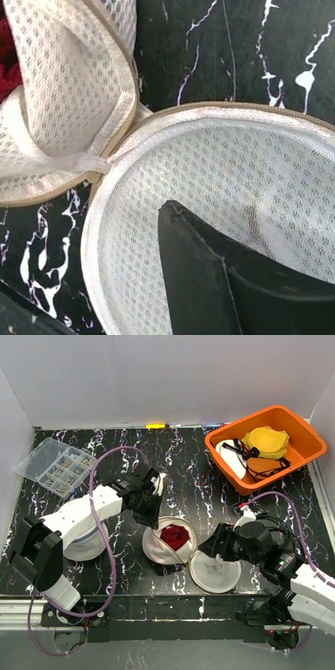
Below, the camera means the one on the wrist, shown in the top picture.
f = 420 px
Operator: Depth reading at the spot at pixel 200,102, in inches?
Robot: About 8.0 inches from the camera.
Operator: closer to camera: the spot at pixel 278,252 or the spot at pixel 68,7?
Robot: That would be the spot at pixel 68,7.
Operator: depth of the spot at pixel 57,334
(in inches)
Robot: Somewhere near 10.8 inches.
Operator: distance from camera to the spot at pixel 188,65, in inches?
Robot: The depth is 8.3 inches.
Operator: camera to the spot at pixel 256,162 distance pls
(in inches)
Robot: Around 7.8 inches.
